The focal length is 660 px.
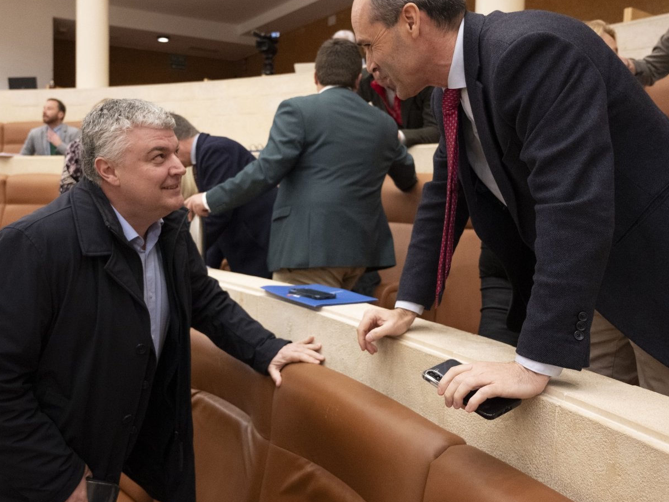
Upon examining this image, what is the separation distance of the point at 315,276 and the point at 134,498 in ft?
2.97

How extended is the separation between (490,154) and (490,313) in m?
0.94

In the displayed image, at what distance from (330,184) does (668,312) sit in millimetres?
1296

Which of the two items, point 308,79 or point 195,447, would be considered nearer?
point 195,447

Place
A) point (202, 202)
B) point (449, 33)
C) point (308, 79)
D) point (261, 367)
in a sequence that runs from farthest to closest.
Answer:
point (308, 79) > point (202, 202) > point (261, 367) > point (449, 33)

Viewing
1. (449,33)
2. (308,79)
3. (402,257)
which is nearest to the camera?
(449,33)

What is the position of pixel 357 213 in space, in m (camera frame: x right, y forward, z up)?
(0.08, 2.25, 0.13)

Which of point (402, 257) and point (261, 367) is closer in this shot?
point (261, 367)

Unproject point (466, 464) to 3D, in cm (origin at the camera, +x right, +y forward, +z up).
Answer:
(19, 96, -30)

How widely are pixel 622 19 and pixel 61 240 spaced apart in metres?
8.49

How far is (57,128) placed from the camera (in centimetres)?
640

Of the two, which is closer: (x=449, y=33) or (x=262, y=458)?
(x=449, y=33)

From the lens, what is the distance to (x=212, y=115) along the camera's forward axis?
8.10 m

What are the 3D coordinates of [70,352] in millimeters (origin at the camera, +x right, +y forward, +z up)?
(-548, 1345, -211)

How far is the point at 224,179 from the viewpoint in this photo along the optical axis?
8.46 feet

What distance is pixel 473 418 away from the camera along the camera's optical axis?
45.7 inches

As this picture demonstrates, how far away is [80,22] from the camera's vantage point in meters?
8.76

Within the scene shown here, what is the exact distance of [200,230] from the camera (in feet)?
9.10

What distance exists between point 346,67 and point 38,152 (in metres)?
5.05

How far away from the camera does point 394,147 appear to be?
240cm

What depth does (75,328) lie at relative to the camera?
4.38 ft

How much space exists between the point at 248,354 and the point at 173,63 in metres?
15.3

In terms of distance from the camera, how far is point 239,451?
1.61 metres
